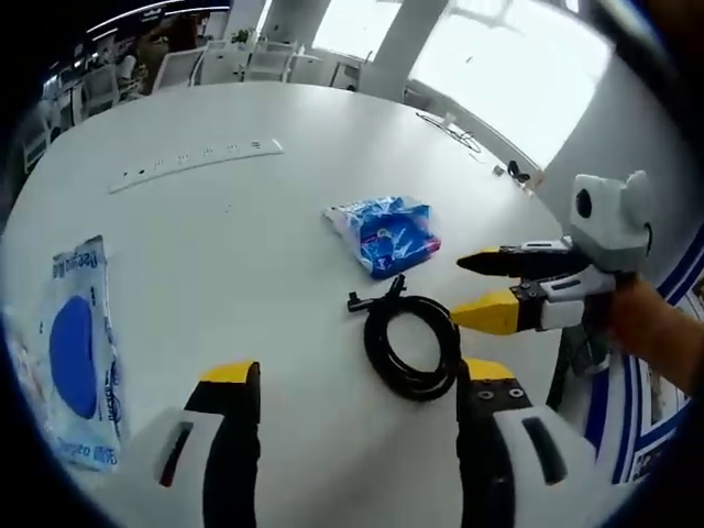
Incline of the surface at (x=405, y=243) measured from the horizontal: 4 deg
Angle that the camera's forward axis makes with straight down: 42 deg
